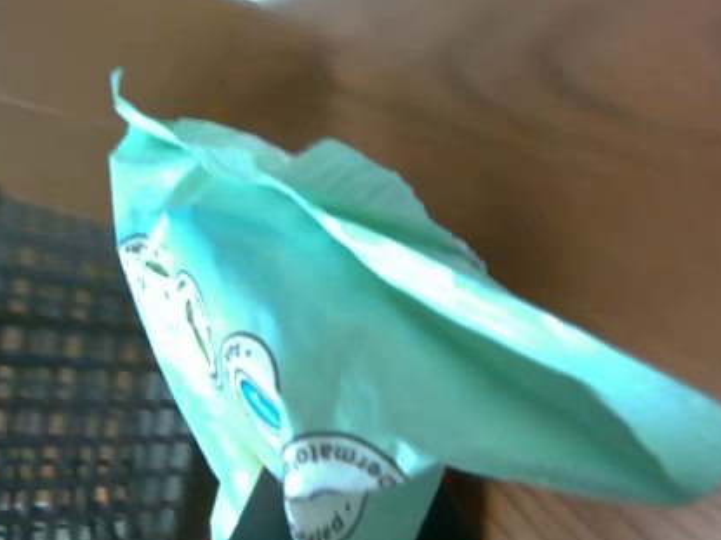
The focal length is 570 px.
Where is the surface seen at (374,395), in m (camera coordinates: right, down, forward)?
(0.002, 0.016, 0.075)

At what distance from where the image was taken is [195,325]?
102 millimetres

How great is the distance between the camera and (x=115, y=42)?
2.372 feet

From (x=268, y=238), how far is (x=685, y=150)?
194 millimetres

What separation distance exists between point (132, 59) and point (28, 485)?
54.6 centimetres

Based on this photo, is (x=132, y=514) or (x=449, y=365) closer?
(x=449, y=365)

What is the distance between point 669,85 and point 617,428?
0.198 m

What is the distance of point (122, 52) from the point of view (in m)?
0.735

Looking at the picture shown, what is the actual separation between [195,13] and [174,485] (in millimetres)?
584

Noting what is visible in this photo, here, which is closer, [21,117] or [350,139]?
[350,139]

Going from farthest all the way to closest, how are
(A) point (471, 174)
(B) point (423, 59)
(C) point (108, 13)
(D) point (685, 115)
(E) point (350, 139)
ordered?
1. (C) point (108, 13)
2. (E) point (350, 139)
3. (B) point (423, 59)
4. (A) point (471, 174)
5. (D) point (685, 115)

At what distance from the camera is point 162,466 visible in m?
0.525

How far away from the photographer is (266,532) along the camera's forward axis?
0.205 ft

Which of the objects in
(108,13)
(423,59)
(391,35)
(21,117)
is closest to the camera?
(423,59)

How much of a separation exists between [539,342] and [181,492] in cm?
54.9

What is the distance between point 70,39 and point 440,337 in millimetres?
795

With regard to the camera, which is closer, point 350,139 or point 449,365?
point 449,365

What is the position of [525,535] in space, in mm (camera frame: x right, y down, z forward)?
(73, 118, 254)

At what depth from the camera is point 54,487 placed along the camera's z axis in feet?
1.562

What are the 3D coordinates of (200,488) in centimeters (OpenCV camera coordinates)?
(-16.0, 21.8, 55.5)

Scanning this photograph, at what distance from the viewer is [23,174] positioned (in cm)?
76.2

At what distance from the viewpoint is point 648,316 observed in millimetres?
222

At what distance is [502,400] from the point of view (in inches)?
3.13
